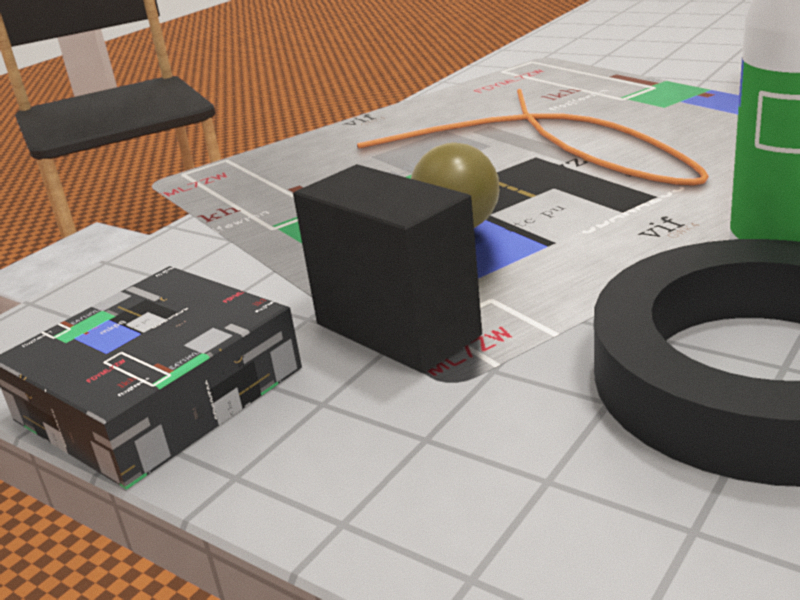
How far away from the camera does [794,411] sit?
0.253m

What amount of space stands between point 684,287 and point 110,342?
8.25 inches

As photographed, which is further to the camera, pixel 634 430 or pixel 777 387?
pixel 634 430

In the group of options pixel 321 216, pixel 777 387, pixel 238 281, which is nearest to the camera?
pixel 777 387

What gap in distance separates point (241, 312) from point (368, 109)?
10.874 feet

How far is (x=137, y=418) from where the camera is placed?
0.290m

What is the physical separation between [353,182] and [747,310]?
157 millimetres

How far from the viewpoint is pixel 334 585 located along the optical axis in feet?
0.813

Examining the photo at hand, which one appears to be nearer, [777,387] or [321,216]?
[777,387]

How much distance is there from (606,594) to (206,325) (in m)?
0.168

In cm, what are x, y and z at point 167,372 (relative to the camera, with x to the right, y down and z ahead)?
(-7.8, 2.4, 30.1)

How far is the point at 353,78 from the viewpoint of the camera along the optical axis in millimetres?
3987

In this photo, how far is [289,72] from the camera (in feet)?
13.807

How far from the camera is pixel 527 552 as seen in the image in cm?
25.0

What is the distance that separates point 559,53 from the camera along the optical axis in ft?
2.298

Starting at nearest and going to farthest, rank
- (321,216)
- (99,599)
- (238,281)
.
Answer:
(321,216) → (238,281) → (99,599)

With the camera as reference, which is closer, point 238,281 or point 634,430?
point 634,430

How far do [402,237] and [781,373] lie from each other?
138mm

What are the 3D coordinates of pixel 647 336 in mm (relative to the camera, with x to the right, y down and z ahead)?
(81, 12, 295)

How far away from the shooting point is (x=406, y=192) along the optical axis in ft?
1.082

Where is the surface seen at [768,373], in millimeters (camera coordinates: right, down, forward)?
(127, 25, 310)

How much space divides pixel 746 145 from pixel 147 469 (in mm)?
251

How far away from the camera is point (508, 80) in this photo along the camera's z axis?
0.651 m
